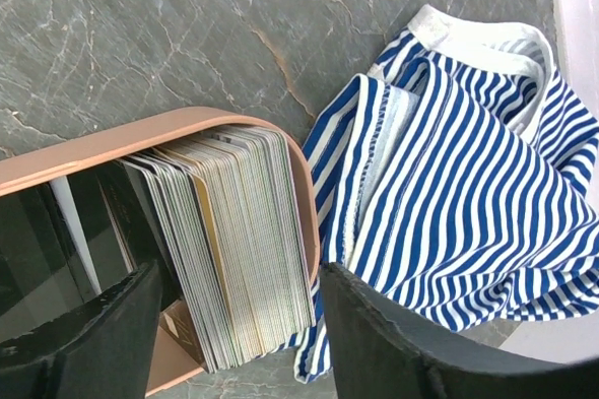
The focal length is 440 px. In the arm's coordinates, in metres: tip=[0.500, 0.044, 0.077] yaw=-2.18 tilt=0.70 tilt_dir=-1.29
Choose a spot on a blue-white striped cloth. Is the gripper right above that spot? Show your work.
Blue-white striped cloth: pixel (451, 144)
Where the gripper would land: (224, 257)
Error right in the picture ≈ 0.136 m
Error up in the picture ≈ 0.028 m
Picture right, in the arm's axes = (cos(yaw), sin(yaw)) = (cos(-2.18), sin(-2.18)) = (-0.572, -0.820)
Picture up, in the arm's axes = (-sin(yaw), cos(yaw)) = (0.820, -0.572)
Move = error right · picture right + error up · picture up = 0.136 · (-0.572, -0.820) + 0.028 · (0.820, -0.572) = (-0.055, -0.128) m
Goal = tip + move = (0.500, 0.044) + (-0.055, -0.128) = (0.445, -0.084) m
Distance to move = √((-0.055)² + (-0.128)²) = 0.139 m
Lined up (within 0.02 m)? 0.139 ≥ 0.02, so no
